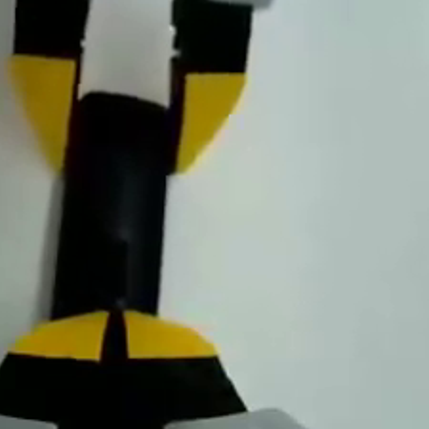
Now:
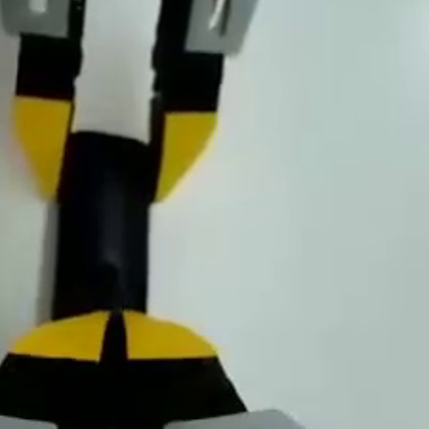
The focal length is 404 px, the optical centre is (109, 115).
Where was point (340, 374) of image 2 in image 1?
[361, 369]
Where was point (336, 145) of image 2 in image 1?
[366, 121]
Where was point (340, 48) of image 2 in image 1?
[370, 17]
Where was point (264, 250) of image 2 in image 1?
[287, 234]
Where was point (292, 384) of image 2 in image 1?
[311, 378]
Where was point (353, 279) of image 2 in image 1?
[380, 266]
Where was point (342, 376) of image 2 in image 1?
[363, 371]
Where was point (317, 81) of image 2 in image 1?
[347, 51]
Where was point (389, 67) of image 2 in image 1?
[421, 40]
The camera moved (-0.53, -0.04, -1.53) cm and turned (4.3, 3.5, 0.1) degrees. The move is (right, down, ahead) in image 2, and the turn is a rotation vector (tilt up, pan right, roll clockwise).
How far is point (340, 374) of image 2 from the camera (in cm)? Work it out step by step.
In image 1: (361, 369)
Lens distortion: too large to triangulate
Depth by eye ≈ 15.6 cm
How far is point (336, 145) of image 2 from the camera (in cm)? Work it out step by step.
In image 1: (366, 121)
Lens distortion: too large to triangulate
Depth by eye ≈ 21.9 cm
